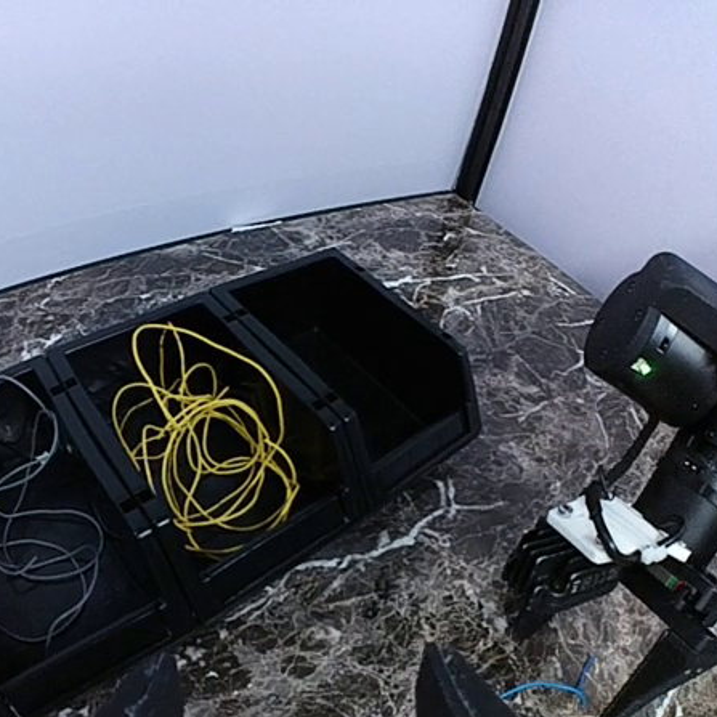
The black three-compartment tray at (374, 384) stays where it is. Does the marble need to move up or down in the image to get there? Up
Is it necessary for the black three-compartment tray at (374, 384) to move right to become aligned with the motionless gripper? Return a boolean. False
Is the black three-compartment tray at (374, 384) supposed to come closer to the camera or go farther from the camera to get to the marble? Closer
